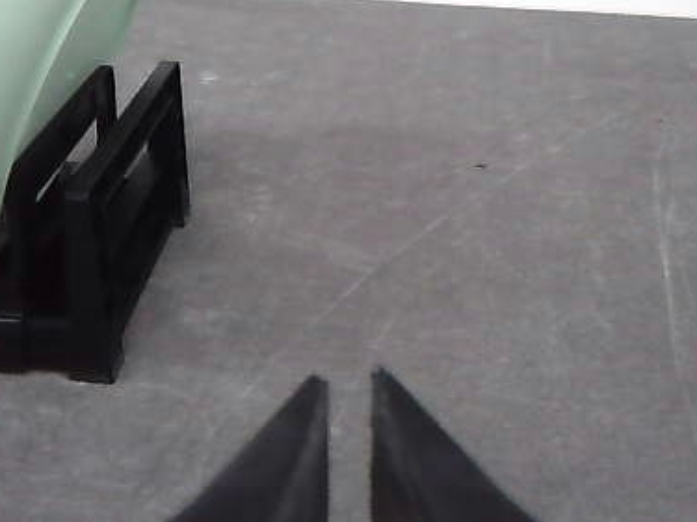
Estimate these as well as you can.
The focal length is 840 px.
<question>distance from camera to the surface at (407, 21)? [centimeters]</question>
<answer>65.6 cm</answer>
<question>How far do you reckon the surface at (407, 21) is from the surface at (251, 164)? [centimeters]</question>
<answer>26.9 cm</answer>
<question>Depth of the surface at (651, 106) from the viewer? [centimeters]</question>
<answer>53.6 cm</answer>
